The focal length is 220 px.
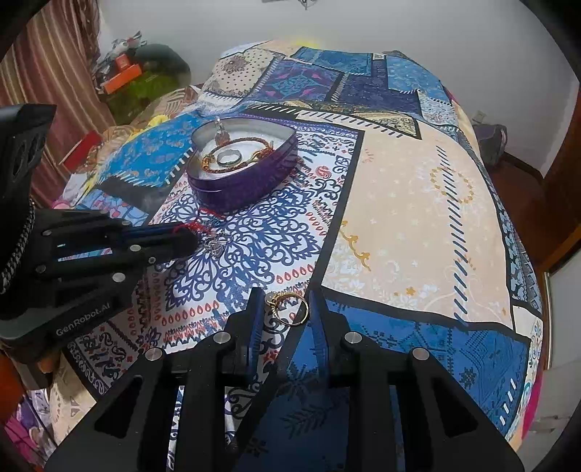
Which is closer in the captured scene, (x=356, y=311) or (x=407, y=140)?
(x=356, y=311)

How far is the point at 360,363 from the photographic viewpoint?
63mm

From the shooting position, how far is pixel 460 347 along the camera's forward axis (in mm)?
90

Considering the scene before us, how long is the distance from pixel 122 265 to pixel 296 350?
10.0 cm

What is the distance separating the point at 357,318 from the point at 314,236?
0.063 m

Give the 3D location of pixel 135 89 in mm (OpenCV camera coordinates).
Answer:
(-1003, -1024, 1018)

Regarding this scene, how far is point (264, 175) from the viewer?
0.546ft

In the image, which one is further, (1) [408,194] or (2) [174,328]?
(1) [408,194]

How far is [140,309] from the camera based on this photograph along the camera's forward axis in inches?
4.92

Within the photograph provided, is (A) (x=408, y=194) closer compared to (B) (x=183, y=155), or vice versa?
(A) (x=408, y=194)

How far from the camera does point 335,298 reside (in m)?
0.122

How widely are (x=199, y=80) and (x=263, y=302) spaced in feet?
6.198

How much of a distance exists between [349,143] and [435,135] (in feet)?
0.501

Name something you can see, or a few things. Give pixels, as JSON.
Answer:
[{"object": "gold ring", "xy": [292, 308]}]

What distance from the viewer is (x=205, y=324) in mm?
115

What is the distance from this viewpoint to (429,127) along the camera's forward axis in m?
0.249

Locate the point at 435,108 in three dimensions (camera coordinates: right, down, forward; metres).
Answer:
(0.365, -0.317, 0.375)

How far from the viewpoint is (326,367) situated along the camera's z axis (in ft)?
0.221
